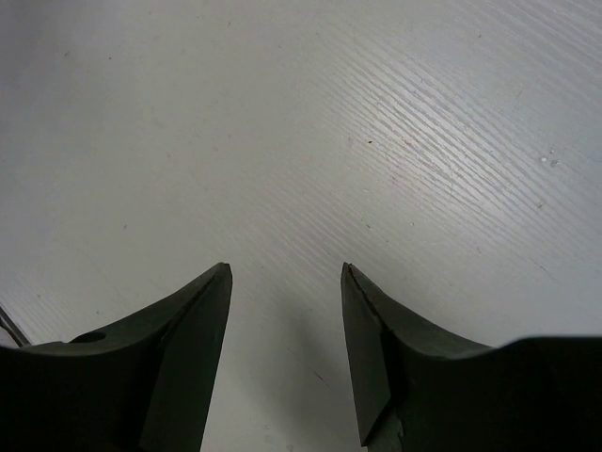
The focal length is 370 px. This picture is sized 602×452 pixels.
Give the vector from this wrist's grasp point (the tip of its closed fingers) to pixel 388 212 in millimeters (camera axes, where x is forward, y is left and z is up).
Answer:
(63, -57, 28)

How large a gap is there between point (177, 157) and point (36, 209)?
0.137 m

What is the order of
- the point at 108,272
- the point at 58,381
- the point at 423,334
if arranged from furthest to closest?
1. the point at 108,272
2. the point at 423,334
3. the point at 58,381

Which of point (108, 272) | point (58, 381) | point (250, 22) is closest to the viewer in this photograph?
point (58, 381)

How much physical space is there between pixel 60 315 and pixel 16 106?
0.573ft

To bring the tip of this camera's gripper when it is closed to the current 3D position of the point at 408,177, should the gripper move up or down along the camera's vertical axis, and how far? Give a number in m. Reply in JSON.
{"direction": "up", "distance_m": 0.047}

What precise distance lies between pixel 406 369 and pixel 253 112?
0.679 feet

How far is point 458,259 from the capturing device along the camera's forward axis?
201 mm

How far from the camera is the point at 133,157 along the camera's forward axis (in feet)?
0.867

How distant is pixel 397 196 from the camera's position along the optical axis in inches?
8.29

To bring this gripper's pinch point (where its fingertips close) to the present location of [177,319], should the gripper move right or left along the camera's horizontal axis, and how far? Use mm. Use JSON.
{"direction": "left", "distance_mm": 23}

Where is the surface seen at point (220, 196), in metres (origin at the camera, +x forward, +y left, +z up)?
(0.244, 0.053, 0.023)

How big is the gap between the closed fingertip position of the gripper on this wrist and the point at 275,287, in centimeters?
8.6

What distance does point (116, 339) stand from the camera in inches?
2.89

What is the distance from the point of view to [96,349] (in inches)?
2.48

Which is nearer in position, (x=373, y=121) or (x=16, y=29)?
(x=373, y=121)

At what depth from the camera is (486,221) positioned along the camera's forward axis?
0.646 feet

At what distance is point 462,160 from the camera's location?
0.657 feet

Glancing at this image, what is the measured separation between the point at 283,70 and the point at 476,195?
0.451 feet

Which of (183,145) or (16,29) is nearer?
(183,145)

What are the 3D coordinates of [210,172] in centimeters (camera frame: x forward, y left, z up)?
(24.6, 6.1, 3.9)

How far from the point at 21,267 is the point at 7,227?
0.037 m

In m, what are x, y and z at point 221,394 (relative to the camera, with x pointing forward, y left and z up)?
(0.244, 0.053, -0.108)

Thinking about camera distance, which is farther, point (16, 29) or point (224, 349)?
point (16, 29)

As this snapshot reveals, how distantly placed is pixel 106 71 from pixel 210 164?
0.376ft

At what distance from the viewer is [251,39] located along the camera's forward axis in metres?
0.236

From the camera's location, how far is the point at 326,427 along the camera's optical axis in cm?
22.4
